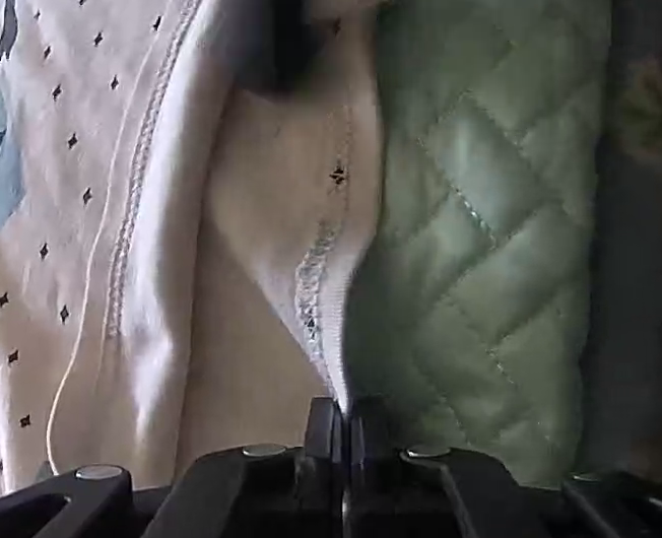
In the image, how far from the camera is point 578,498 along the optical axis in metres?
0.092

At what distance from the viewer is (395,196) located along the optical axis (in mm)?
159

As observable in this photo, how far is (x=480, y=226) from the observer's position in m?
0.149

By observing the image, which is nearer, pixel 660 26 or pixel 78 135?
pixel 660 26

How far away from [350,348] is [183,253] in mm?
52

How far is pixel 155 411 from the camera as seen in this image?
17.8 centimetres

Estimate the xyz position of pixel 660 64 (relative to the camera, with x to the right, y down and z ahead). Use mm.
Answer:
(74, -46, 157)

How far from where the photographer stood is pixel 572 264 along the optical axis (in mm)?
141

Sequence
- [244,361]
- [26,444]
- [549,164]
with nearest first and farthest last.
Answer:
[549,164] < [244,361] < [26,444]

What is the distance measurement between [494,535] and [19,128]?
0.708 ft

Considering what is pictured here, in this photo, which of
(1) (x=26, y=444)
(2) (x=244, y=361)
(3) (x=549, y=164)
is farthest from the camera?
(1) (x=26, y=444)

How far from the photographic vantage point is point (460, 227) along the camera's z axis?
0.150 m

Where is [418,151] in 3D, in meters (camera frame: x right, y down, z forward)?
(0.019, -0.025, 0.159)

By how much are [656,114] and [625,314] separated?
0.046m

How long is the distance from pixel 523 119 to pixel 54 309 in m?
0.139

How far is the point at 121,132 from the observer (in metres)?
0.209

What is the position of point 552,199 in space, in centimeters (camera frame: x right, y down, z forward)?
(4.3, -1.3, 14.4)

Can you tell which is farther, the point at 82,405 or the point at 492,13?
the point at 82,405

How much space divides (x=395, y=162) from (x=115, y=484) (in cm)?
9.2

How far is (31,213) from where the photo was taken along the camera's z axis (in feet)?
0.736

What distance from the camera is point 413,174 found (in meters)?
0.159

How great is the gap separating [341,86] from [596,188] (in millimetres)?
62

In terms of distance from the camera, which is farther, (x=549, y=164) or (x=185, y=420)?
(x=185, y=420)
